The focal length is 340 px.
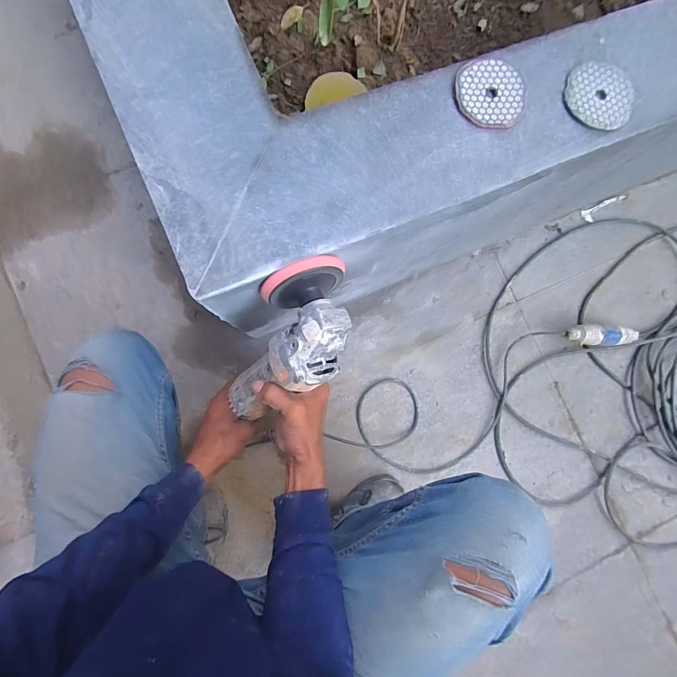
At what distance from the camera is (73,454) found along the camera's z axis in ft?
1.371

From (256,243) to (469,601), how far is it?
39.5 cm

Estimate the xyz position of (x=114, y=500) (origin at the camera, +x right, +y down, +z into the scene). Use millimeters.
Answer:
(-276, 200, 422)

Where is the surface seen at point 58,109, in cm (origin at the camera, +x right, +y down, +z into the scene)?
(-58.9, -48.2, 71.9)

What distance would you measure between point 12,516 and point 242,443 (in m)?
0.411

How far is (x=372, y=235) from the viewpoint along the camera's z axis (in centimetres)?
36.3

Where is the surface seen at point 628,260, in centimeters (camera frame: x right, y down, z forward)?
(68.9, -18.4, 81.2)

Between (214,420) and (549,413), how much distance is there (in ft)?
2.352

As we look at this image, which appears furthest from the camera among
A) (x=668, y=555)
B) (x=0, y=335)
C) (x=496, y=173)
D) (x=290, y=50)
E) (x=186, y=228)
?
(x=668, y=555)

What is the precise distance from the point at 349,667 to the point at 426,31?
30.92 inches

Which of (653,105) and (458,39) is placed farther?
(458,39)

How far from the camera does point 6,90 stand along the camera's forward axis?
0.718 metres

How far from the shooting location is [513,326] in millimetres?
788

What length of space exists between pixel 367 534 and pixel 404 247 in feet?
1.218

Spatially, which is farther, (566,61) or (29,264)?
(29,264)

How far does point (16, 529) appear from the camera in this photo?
54.0 cm

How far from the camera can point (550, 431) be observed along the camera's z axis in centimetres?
77.0

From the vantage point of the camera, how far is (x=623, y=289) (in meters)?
0.812

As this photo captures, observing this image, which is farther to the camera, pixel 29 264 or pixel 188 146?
pixel 29 264

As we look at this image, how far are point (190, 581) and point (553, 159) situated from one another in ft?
1.919

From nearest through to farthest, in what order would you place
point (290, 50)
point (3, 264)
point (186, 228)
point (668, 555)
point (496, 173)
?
point (186, 228) < point (496, 173) < point (290, 50) < point (3, 264) < point (668, 555)

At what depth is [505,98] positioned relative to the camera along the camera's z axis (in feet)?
1.254

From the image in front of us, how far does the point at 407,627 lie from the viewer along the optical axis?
0.325 meters
